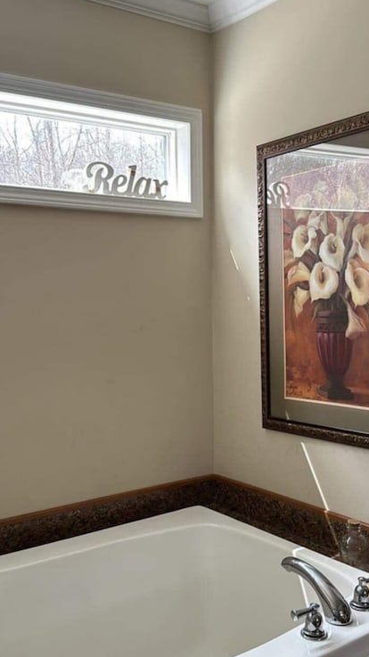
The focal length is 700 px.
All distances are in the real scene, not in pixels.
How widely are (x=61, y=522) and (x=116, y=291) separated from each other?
2.85 ft

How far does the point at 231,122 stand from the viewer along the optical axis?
281cm

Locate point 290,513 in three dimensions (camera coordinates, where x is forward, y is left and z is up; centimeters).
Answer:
(255, -39, -68)

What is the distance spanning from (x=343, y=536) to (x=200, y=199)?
4.67ft

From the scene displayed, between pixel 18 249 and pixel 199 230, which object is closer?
pixel 18 249

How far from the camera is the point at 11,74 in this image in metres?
2.38

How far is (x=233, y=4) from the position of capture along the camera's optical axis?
2.72 meters

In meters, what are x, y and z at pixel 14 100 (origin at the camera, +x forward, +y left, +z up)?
(2.44, 0.58, 0.77)

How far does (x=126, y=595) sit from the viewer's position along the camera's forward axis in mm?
2354

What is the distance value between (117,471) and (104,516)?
17 cm

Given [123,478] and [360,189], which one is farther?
[123,478]

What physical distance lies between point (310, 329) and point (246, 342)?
15.0 inches

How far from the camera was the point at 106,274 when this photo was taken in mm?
2614

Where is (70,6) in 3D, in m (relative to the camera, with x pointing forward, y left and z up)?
(2.52, 0.40, 1.12)

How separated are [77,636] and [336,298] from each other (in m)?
1.39

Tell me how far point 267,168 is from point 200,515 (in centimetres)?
133

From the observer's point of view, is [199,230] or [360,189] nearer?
[360,189]

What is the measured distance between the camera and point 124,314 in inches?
105

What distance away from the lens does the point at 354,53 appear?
228 cm

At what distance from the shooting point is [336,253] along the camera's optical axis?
234 centimetres

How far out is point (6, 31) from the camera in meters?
2.38
